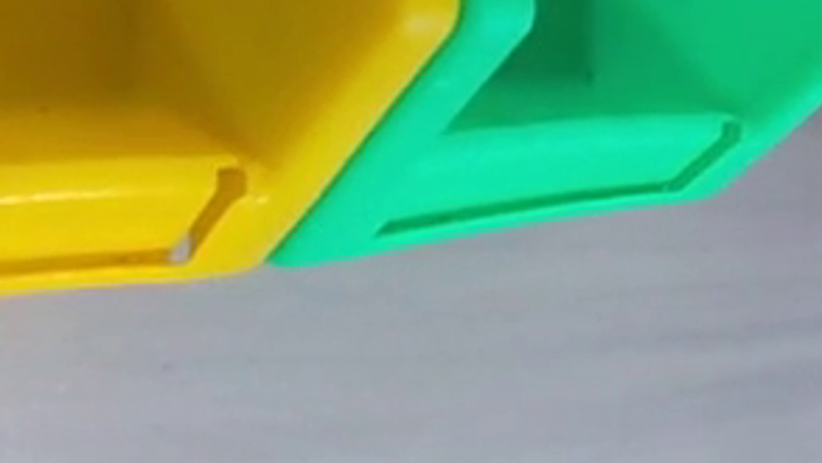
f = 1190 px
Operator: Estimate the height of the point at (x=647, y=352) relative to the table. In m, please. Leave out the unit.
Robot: 0.000
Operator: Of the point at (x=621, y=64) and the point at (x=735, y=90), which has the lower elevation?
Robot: point at (x=621, y=64)
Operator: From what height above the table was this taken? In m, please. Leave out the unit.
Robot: 0.193
